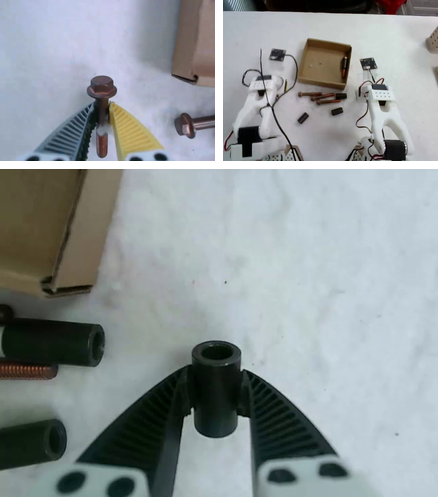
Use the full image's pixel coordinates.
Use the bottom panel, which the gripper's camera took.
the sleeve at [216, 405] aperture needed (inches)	0.7
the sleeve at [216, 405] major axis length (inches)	1.5
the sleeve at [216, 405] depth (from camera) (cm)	11.9
